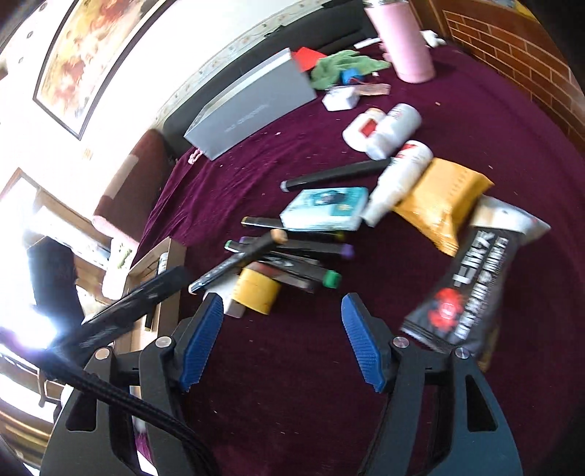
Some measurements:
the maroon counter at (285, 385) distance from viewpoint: 16.8 centimetres.
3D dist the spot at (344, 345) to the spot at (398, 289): 6.1 centimetres.
